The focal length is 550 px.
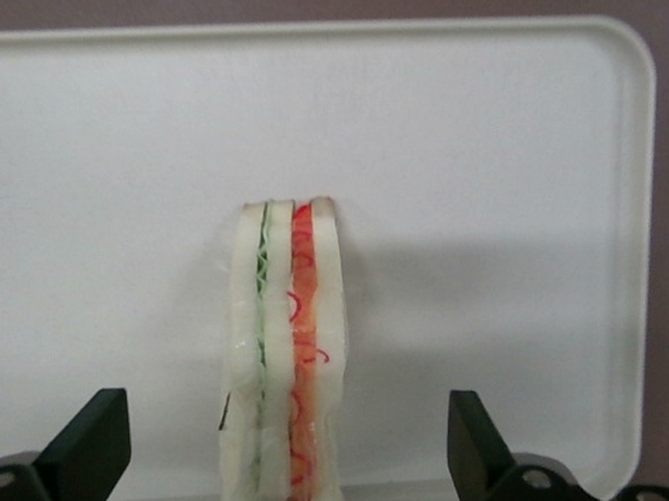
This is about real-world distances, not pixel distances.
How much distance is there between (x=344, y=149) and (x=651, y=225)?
170 mm

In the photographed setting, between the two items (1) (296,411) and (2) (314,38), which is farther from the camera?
(2) (314,38)

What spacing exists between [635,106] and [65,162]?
0.292m

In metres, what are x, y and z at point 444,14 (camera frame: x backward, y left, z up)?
(-0.266, -0.055, 0.117)

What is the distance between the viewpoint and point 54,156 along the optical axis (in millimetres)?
266

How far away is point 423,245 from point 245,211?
93 millimetres

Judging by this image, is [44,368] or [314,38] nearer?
[314,38]

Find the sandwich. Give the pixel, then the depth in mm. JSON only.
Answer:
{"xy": [286, 372], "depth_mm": 227}

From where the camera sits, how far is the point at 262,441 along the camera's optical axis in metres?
0.231

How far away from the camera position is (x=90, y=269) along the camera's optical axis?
277 mm

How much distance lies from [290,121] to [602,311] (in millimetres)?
196

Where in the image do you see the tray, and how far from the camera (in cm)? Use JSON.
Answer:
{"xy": [47, 231], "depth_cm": 27.3}

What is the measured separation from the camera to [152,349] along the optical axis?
0.287 m

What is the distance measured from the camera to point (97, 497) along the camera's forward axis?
0.434ft

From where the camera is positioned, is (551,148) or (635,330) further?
(635,330)

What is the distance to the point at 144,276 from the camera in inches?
11.01

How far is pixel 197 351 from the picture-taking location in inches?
11.36

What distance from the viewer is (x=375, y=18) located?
264 millimetres

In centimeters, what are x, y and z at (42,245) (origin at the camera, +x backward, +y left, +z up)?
(-27.4, 14.7, 0.3)
